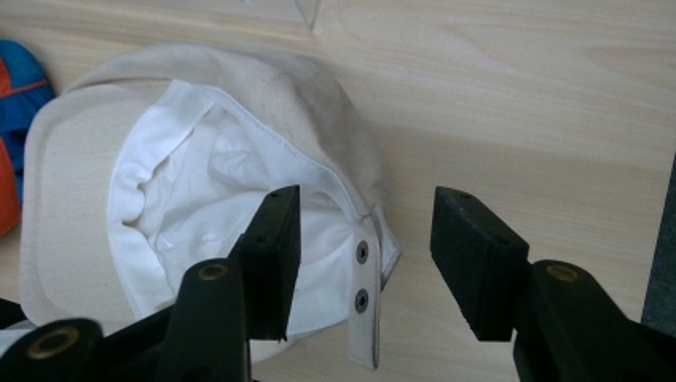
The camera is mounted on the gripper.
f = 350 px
What distance separates pixel (461, 212) from the camera? Answer: 86 millimetres
Guess how far pixel (568, 42) is from the lens. Answer: 210 millimetres
Tell me if pixel (383, 40) is beyond 400 millimetres from the camera. (Y/N) Answer: N
does pixel (386, 53) sit further than 400 millimetres away from the lens
(Y/N) Answer: N
From this vantage point, how far off is pixel (509, 23)? Answer: 216 millimetres
Give me the direct distance from pixel (386, 53) to pixel (568, 42). Answer: 110 millimetres
Could you work out the distance between pixel (179, 93) and pixel (640, 97)? Answer: 287 millimetres
